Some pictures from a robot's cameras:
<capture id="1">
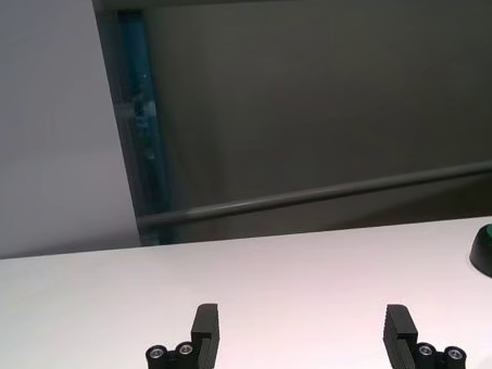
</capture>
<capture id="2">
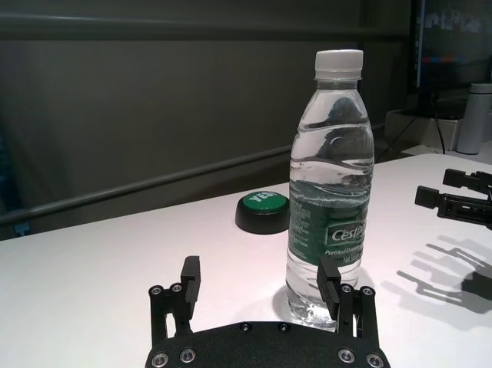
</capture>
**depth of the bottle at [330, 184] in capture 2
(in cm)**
21.6 cm from the camera.

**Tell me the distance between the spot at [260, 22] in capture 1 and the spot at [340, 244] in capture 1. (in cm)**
Close to 54.1 cm.

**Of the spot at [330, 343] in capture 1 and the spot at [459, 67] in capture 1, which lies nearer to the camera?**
The spot at [330, 343] in capture 1 sits closer.

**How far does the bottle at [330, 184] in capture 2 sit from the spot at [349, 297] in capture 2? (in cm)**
My estimate is 9.5 cm.

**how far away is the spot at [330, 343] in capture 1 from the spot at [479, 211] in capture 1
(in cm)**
Approximately 94.0 cm.

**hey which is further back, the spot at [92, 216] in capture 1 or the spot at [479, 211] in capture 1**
The spot at [479, 211] in capture 1 is deeper.

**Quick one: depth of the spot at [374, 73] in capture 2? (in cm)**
130.3 cm, roughly.

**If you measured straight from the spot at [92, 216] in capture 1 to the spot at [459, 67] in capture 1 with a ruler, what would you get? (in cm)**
Straight line: 84.9 cm.

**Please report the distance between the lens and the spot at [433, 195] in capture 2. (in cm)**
About 27.7 cm.

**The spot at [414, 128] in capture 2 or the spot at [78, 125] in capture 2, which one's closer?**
Closer: the spot at [78, 125] in capture 2

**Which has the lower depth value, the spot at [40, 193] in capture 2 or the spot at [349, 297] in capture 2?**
the spot at [349, 297] in capture 2

